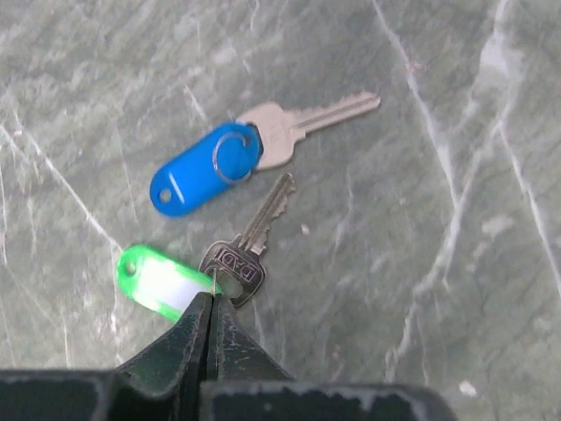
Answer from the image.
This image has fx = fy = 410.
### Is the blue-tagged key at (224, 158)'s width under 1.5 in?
Yes.

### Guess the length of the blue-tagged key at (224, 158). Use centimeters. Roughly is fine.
5

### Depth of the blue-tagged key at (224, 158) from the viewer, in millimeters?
152

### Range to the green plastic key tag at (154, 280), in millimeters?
160

